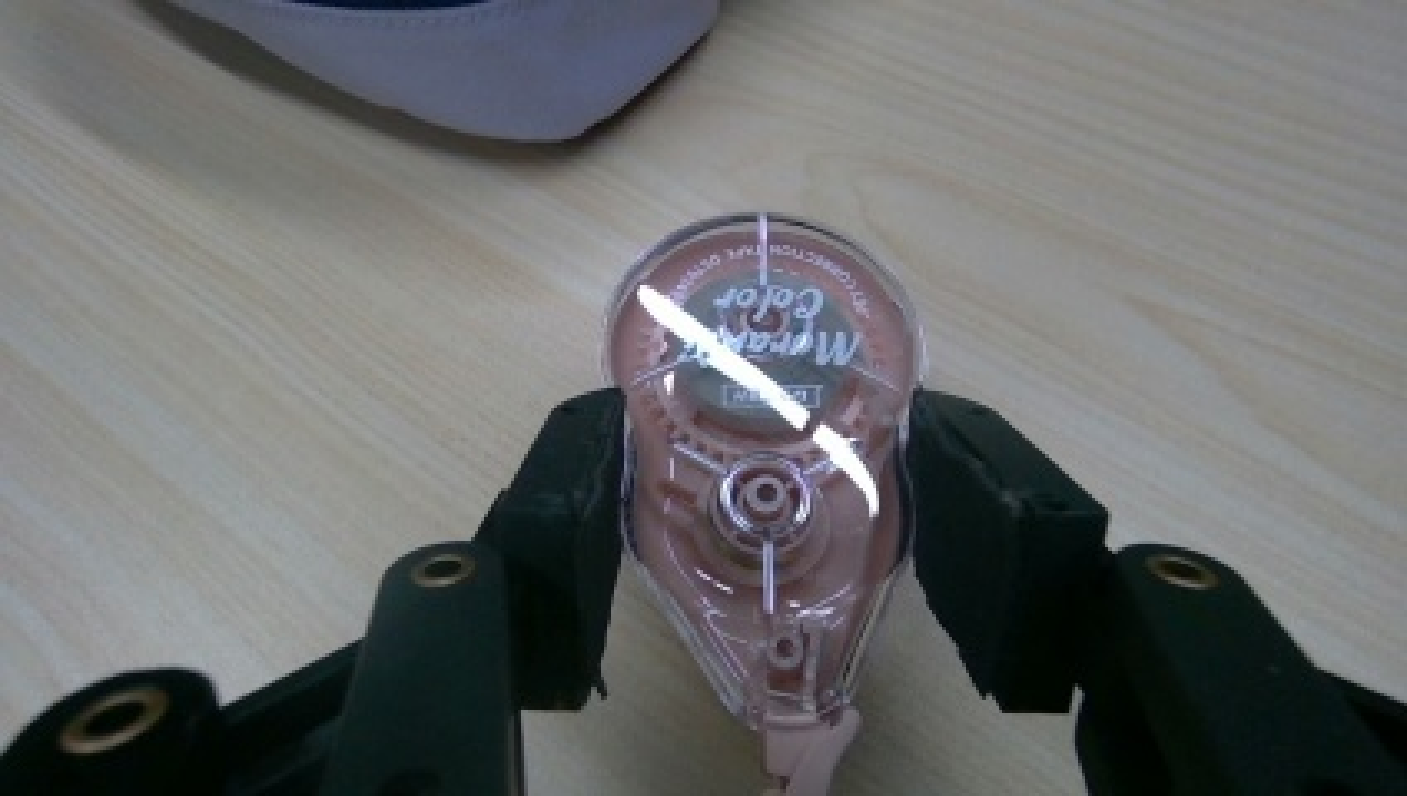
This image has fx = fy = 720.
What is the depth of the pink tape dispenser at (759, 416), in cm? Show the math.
True span ~ 6.2 cm
Endpoints: (742, 718), (771, 218)
Span in pixels = sqrt((771 - 742)**2 + (718 - 218)**2) = 501 px
Distance = focal length * true span / span in pixels = 720 * 6.2 / 501 = 8.9 cm
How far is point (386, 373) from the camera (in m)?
0.154
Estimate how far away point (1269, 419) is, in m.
0.148
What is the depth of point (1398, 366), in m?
0.154
